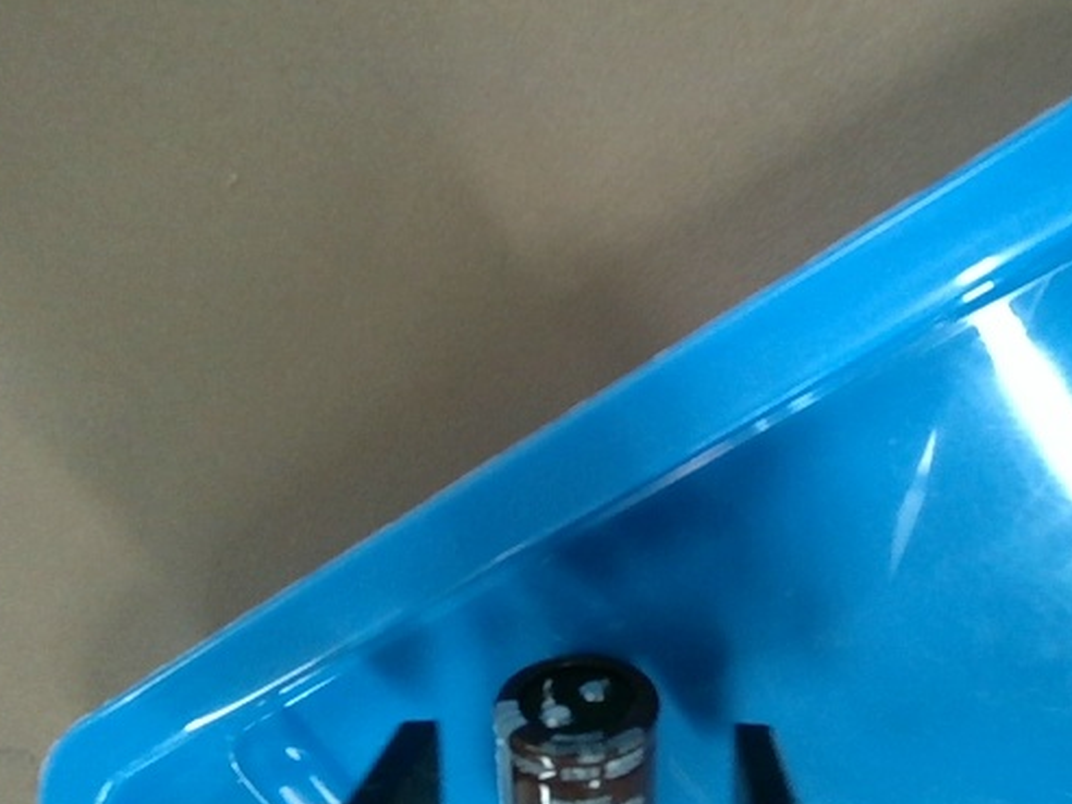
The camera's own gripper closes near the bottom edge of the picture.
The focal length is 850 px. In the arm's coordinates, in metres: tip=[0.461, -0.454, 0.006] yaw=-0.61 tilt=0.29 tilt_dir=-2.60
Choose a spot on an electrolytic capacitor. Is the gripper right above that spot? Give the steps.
Electrolytic capacitor: at (578, 800)
Spot straight below the gripper: (583, 794)
Offset right in the picture ≈ 0.003 m
Offset up in the picture ≈ 0.013 m
Picture right, in the arm's axes = (cos(yaw), sin(yaw)) = (cos(-0.61), sin(-0.61)) = (0.820, -0.573)
Picture up, in the arm's axes = (-sin(yaw), cos(yaw)) = (0.573, 0.820)
Move = offset right × picture right + offset up × picture up = 0.003 × (0.820, -0.573) + 0.013 × (0.573, 0.820) = (0.010, 0.009) m
Goal = tip + move = (0.461, -0.454) + (0.010, 0.009) = (0.471, -0.445) m
Length of the move = √(0.010² + 0.009²) = 0.013 m
Lined up (within 0.02 m)? 0.013 < 0.02, so yes
